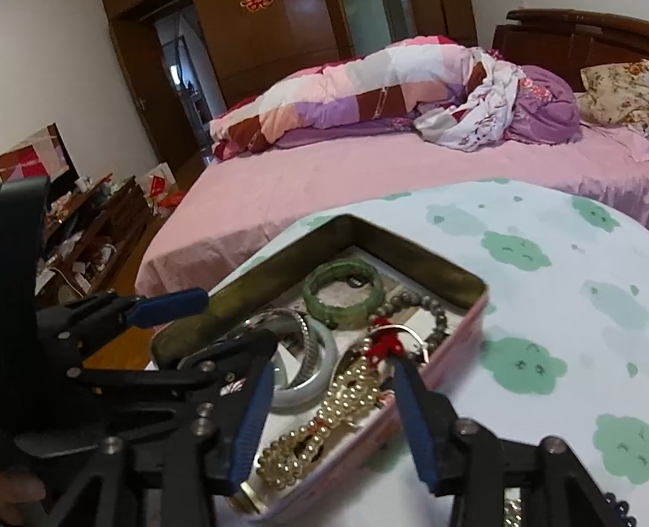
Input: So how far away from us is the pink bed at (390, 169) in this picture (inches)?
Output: About 30.6 inches.
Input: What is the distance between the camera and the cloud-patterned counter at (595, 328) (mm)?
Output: About 169 millimeters.
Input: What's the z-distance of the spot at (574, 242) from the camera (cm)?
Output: About 23.4 centimeters.
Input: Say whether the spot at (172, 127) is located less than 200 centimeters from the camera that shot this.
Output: No.
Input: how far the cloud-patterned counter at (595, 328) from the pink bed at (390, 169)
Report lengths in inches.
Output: About 26.6 inches.
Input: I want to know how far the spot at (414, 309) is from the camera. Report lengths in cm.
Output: About 23.2 centimeters.
